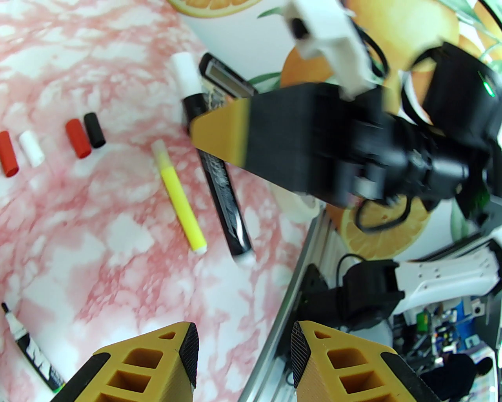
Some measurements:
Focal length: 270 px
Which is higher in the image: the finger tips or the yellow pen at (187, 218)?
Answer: the yellow pen at (187, 218)
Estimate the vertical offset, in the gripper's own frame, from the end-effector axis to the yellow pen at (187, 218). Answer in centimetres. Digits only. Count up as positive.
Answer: -5.5
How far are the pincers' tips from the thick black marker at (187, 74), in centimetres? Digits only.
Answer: 13.7
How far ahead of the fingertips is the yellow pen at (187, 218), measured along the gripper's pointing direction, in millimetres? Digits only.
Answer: 174
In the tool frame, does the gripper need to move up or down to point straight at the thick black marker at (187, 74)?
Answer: up
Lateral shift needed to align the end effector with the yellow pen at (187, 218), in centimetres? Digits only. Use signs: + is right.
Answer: -4.5
